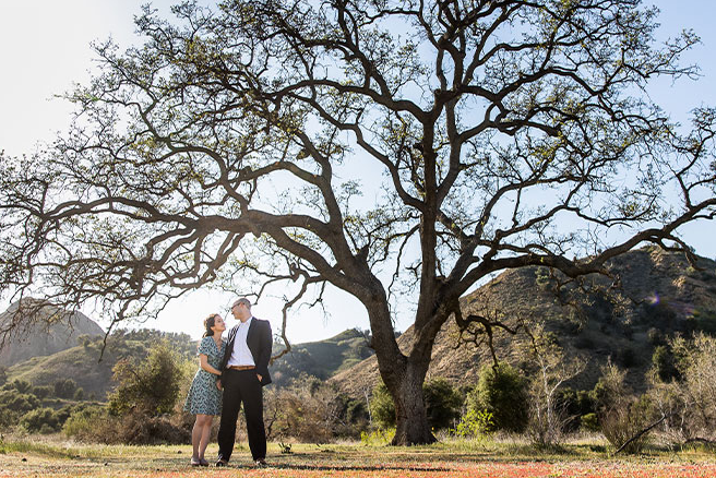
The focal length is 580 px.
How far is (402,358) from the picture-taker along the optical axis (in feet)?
43.5

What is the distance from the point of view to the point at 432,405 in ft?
90.9

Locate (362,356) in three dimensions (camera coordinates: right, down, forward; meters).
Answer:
(0.69, 12.97, 65.18)

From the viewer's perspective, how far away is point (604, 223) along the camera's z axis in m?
13.9

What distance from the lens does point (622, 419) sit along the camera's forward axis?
10.7m

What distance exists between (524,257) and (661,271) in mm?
40558

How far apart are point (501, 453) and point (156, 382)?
16040mm

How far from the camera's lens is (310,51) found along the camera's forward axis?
13.5 metres

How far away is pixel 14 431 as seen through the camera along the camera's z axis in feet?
60.7

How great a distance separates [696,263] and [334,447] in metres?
9.43

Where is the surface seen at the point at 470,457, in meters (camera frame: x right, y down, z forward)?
(1.82, 3.49, 9.31)

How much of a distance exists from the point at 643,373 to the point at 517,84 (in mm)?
30063

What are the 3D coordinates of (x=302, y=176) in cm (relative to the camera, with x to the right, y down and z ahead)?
(-130, -152, 1397)

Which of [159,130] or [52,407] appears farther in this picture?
[52,407]

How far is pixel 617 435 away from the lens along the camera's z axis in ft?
34.3

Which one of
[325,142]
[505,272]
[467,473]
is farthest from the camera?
[505,272]

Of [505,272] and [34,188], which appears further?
[505,272]

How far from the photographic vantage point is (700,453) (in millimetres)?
9101

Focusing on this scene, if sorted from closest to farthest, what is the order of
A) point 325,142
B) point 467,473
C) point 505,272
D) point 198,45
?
point 467,473 → point 198,45 → point 325,142 → point 505,272

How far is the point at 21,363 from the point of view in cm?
5370

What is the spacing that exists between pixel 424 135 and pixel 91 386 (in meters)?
41.4

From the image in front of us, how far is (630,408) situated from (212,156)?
10.6m
